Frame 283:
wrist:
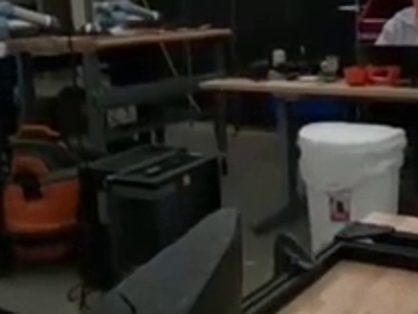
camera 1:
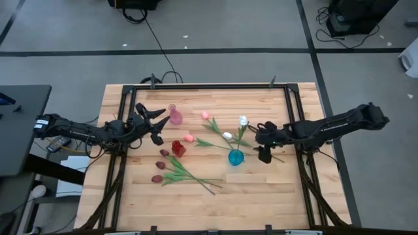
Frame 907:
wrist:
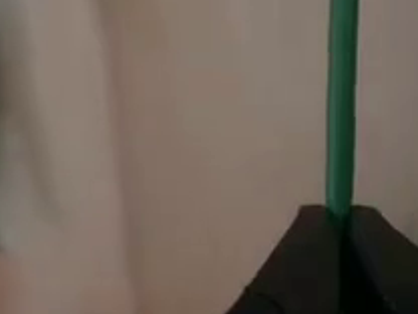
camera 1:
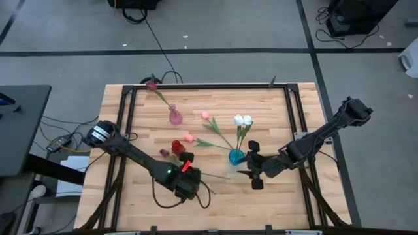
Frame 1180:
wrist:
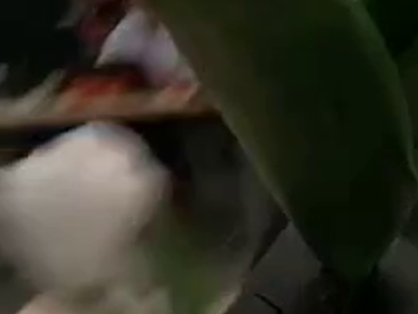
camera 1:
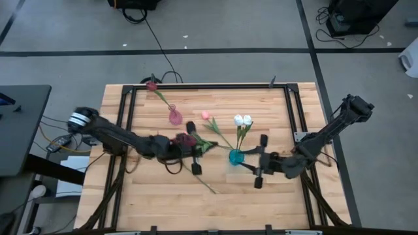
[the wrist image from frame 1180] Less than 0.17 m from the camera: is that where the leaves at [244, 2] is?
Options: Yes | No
Yes
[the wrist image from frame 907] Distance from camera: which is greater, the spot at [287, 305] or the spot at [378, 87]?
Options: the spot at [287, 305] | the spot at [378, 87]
the spot at [378, 87]
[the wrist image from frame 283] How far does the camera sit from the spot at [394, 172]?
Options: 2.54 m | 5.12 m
2.54 m
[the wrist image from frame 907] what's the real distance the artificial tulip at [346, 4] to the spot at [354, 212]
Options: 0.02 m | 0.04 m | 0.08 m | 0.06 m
0.04 m
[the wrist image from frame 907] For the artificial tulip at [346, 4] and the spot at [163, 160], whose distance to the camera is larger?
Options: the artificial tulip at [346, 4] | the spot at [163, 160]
the spot at [163, 160]
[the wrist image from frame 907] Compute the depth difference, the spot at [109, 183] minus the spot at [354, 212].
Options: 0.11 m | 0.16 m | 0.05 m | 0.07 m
0.11 m
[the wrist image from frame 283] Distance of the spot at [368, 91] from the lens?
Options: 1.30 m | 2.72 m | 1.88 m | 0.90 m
2.72 m
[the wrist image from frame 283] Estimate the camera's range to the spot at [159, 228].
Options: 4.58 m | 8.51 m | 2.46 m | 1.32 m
2.46 m
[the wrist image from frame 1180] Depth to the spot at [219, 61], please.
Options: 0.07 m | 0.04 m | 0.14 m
0.07 m
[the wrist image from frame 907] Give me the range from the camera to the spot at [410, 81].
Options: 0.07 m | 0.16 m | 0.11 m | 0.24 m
0.16 m
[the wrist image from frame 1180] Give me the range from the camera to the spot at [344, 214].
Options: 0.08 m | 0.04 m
0.08 m
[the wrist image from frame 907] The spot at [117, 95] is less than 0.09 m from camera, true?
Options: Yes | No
No
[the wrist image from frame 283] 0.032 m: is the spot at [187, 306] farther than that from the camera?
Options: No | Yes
Yes
